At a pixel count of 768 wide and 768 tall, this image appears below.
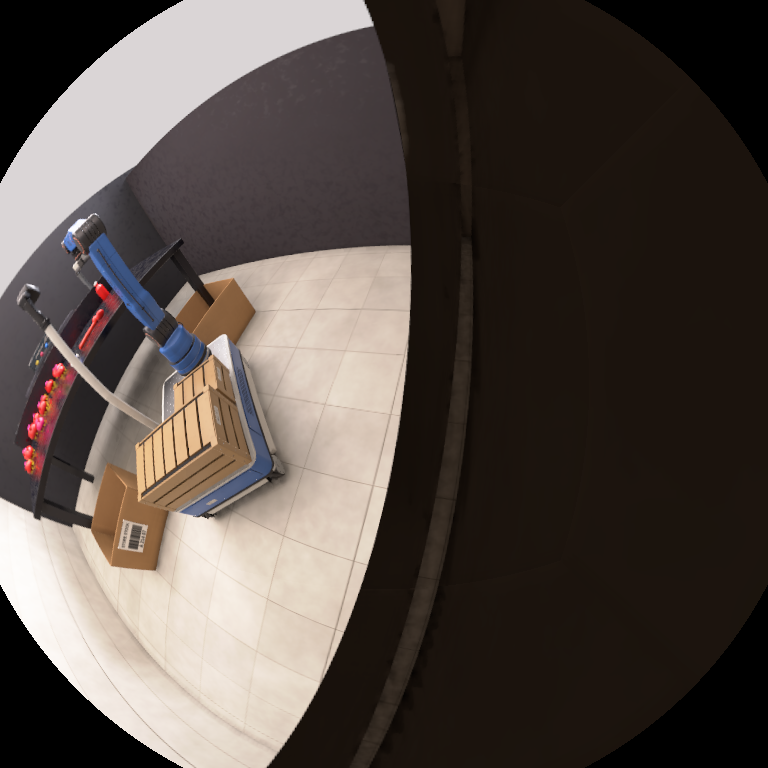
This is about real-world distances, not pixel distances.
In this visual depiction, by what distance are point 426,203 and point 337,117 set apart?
6.366 ft

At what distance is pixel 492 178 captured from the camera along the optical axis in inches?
17.43

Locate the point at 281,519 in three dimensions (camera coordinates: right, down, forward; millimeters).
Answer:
(-440, 581, 957)

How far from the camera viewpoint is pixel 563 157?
0.101 metres

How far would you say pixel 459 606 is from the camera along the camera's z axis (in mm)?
296

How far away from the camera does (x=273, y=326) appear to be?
5.249 feet

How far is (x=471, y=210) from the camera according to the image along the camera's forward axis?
158.7cm

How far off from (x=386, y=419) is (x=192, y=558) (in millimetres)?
1274

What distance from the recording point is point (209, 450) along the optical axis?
2.189 ft

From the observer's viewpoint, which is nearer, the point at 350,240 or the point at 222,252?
the point at 350,240

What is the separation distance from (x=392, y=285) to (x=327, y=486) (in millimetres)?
1239

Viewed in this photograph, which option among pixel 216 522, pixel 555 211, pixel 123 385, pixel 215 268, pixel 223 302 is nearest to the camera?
pixel 555 211

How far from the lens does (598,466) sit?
0.088 metres

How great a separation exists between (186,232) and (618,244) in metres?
3.324

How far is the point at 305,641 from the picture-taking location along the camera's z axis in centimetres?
65.3

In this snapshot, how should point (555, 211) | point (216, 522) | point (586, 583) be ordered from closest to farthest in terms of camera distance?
point (586, 583) → point (555, 211) → point (216, 522)

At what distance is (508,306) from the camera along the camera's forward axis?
0.355 m

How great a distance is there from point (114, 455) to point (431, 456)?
2705mm

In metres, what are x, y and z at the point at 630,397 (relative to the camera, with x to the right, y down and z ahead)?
(0.098, 0.005, 0.071)

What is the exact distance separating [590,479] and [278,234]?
99.05 inches

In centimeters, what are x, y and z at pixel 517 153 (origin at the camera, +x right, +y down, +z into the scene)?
(16.9, -29.3, 20.8)

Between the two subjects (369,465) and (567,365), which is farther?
(369,465)

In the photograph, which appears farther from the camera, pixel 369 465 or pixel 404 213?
pixel 404 213
